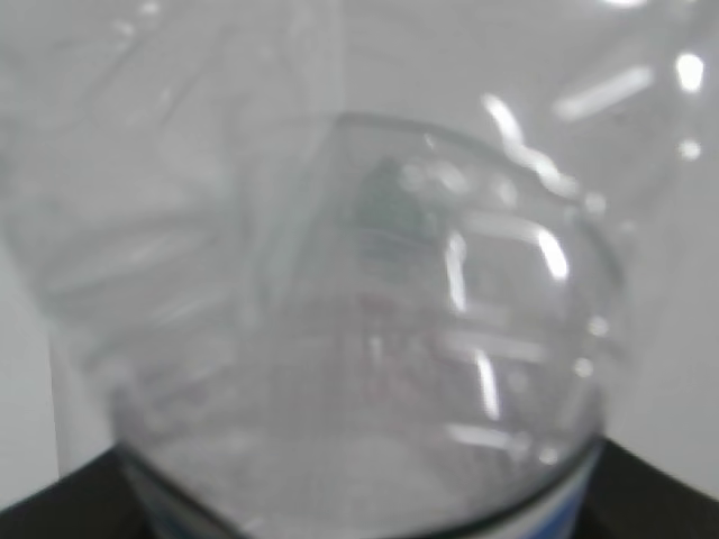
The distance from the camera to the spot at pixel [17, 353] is thirty-seven centimetres.
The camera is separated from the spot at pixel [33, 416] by thirty-six centimetres.
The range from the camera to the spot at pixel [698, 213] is thirty-four centimetres.
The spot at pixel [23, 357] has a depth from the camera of thirty-seven centimetres.
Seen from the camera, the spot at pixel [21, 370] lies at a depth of thirty-seven centimetres.
